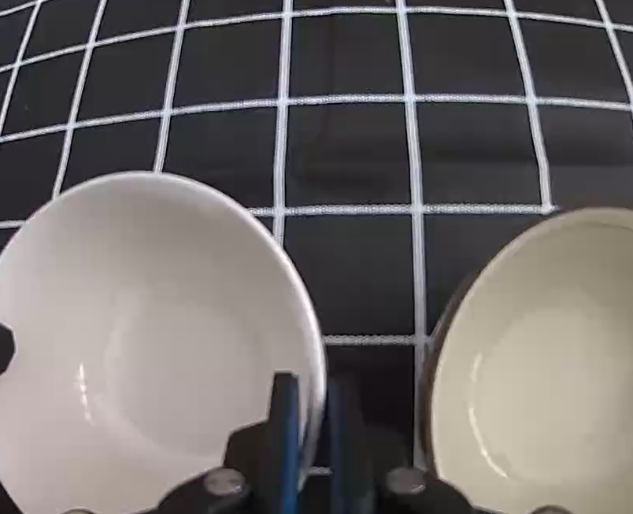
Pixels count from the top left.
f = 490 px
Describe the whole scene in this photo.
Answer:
Two light-colored bowls sit on a black surface with a white grid pattern, one on the left and one on the right. The dark fingers of a gripper reach in from the bottom edge, with one at the rim of the left bowl.
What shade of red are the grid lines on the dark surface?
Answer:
They aren't red; they're white.
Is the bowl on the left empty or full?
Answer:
Empty
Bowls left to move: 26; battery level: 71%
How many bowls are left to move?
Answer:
26 bowls
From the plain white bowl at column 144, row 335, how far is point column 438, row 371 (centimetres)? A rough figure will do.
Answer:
roughly 10 cm
